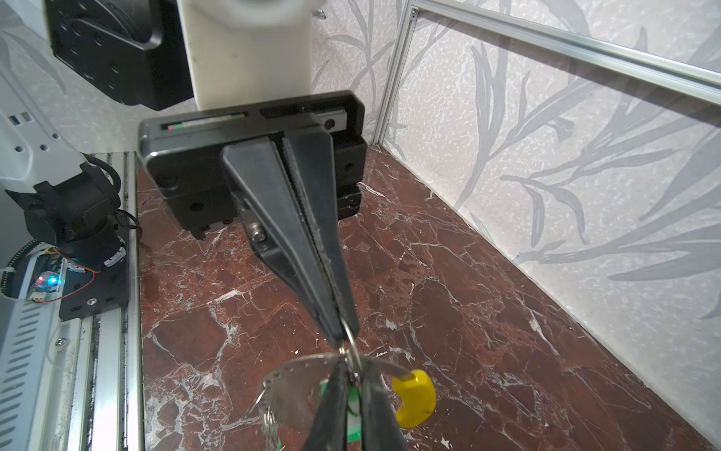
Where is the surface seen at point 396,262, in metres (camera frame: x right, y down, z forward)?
(0.094, 0.069, 0.532)

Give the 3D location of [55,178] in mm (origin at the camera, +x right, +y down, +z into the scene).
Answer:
(-347, -54, 297)

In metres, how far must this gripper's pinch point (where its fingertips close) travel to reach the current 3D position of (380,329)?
0.35

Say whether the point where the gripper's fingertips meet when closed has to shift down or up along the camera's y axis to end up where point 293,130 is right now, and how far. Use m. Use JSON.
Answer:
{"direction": "up", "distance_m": 0.089}

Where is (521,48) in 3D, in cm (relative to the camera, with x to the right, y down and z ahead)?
(36.3, -35.6, 54.0)

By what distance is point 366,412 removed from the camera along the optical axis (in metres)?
0.07

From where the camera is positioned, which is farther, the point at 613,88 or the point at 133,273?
the point at 613,88

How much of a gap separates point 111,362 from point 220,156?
0.38 m

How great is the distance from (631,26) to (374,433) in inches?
26.23

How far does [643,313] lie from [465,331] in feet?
1.10

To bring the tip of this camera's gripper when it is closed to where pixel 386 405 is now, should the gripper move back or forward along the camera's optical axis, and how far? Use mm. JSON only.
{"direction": "back", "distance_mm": 24}

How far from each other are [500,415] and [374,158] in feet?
2.22

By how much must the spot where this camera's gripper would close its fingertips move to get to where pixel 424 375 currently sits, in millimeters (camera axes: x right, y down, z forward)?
(35, 13, 21)

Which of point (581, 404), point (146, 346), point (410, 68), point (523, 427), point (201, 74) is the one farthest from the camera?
point (410, 68)

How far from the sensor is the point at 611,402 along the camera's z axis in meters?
0.41

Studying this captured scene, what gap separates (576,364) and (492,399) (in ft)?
0.66

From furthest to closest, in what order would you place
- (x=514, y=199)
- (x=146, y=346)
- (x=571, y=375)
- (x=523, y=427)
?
(x=514, y=199) > (x=571, y=375) > (x=523, y=427) > (x=146, y=346)

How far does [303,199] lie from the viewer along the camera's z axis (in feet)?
0.33

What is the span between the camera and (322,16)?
1.757 ft

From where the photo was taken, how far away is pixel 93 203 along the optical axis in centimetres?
32.9

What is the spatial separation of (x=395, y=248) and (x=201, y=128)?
0.49 meters

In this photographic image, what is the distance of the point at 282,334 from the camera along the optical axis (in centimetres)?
38.3

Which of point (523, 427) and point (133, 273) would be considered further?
point (133, 273)

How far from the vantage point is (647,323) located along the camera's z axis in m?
0.46

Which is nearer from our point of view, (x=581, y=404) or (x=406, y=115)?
(x=581, y=404)

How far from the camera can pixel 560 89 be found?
0.50 metres

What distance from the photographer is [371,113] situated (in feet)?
2.91
